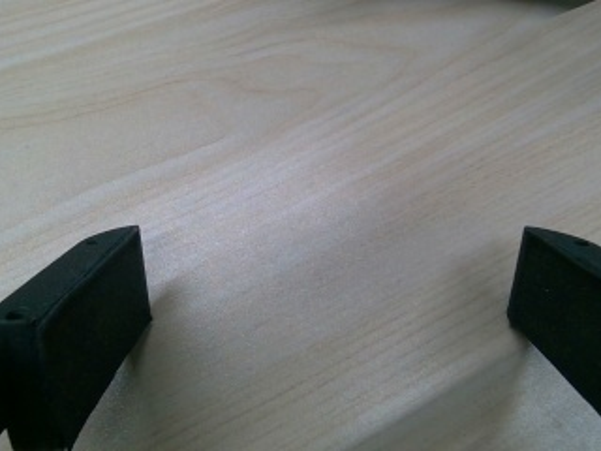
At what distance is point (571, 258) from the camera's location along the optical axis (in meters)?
0.068

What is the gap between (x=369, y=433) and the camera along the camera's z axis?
8.9 centimetres

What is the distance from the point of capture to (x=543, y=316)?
75mm

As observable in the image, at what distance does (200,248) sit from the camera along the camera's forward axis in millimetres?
106

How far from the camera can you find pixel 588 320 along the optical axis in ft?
0.213

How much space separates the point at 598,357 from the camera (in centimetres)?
6.4
